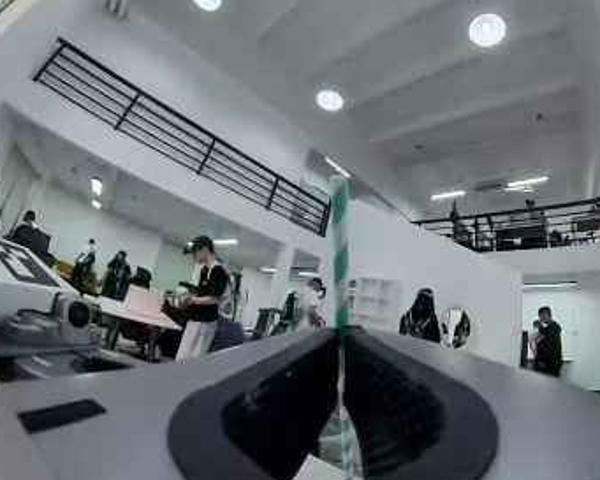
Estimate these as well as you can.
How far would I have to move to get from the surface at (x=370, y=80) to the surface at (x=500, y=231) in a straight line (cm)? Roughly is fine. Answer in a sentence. A straight line from the surface at (x=370, y=80) to the surface at (x=500, y=231) would be 418 cm long.
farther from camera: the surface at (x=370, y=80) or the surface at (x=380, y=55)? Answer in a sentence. Of the surface at (x=370, y=80) and the surface at (x=380, y=55), the one sitting further away is the surface at (x=370, y=80).
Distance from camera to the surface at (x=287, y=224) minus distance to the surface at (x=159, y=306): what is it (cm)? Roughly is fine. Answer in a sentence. In this image, the surface at (x=287, y=224) is behind the surface at (x=159, y=306) by roughly 304 cm.
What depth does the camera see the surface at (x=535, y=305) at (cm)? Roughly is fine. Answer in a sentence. In camera coordinates, the surface at (x=535, y=305) has a depth of 406 cm.
